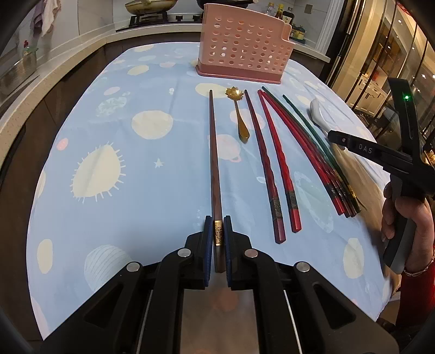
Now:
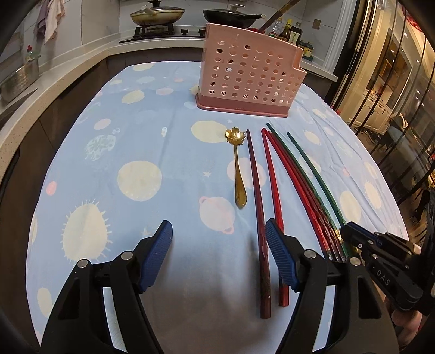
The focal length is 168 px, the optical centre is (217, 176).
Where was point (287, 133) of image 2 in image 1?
[282, 95]
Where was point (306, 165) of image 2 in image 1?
[300, 118]
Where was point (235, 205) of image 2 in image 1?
[239, 140]
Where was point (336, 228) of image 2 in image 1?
[334, 168]
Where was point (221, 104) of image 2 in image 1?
[220, 71]
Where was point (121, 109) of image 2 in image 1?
[128, 79]
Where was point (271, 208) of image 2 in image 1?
[272, 145]
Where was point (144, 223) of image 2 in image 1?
[157, 155]
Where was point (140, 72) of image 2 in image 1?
[141, 52]
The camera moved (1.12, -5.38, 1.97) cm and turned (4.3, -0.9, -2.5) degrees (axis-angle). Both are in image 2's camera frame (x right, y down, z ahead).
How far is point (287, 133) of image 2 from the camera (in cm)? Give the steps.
In image 1: (282, 95)
Lens distortion: too large to triangulate
Depth ≈ 26.3 cm
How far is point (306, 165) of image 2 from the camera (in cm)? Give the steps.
In image 1: (300, 118)
Lens distortion: too large to triangulate
Depth ≈ 22.3 cm
